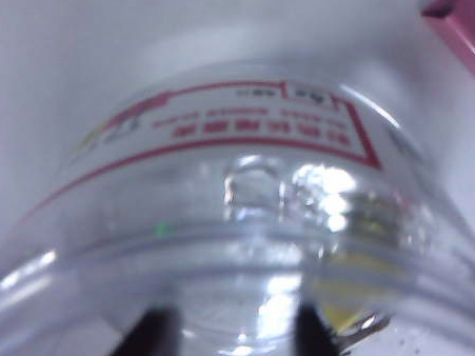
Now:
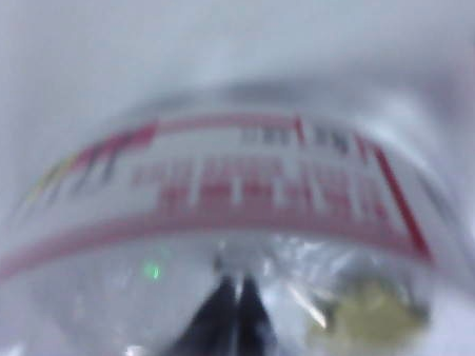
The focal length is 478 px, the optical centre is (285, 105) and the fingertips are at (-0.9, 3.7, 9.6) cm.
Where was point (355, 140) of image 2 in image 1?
[329, 96]
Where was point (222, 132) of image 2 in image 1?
[222, 91]
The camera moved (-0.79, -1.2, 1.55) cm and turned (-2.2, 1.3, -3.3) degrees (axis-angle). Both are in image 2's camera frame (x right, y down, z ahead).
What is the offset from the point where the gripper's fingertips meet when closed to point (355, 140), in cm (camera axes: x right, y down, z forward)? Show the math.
Same point in image 1: (329, 96)
Lens distortion: small
Corrected for the turn = (329, 96) rotated by (2.2, -1.3, 3.3) degrees = (319, 80)
Shift in y = 80 − 140 = -60 px
Pixels from centre = 80 − 105 = -25 px
Depth = (focal length × move down − pixels from centre × move ahead) ÷ shift = (478 × (-1.2) − (-25) × 1.55) ÷ (-60) = (-573.6 − (-38.75)) ÷ (-60) = -534.85 ÷ (-60) = 8.9 cm
Right of the camera = (x − centre x) × depth ÷ focal length = (355 − 285) × 8.9 ÷ 478 = 1.3 cm
Down from the camera = (y − centre y) × depth ÷ focal length = (140 − 105) × 8.9 ÷ 478 = 0.7 cm
From the fingertips = (right, down, depth) − fingertips = (1.3, 0.7, 8.9) − (-0.9, 3.7, 9.6) = (2.2, -3.0, -0.7) cm
Between the fingers? no
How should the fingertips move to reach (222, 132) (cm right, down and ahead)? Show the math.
Same point in image 1: (222, 91)
Lens distortion: small
Corrected for the turn = (222, 91) rotated by (2.2, -1.3, 3.3) degrees = (212, 69)
Shift in y = 69 − 132 = -63 px
Pixels from centre = 69 − 105 = -36 px
Depth = (focal length × move down − pixels from centre × move ahead) ÷ shift = (478 × (-1.2) − (-36) × 1.55) ÷ (-63) = (-573.6 − (-55.8)) ÷ (-63) = -517.8 ÷ (-63) = 8.2 cm
Right of the camera = (x − centre x) × depth ÷ focal length = (222 − 285) × 8.2 ÷ 478 = -1.1 cm
Down from the camera = (y − centre y) × depth ÷ focal length = (132 − 105) × 8.2 ÷ 478 = 0.5 cm
From the fingertips = (right, down, depth) − fingertips = (-1.1, 0.5, 8.2) − (-0.9, 3.7, 9.6) = (-0.2, -3.2, -1.4) cm
Between the fingers? no
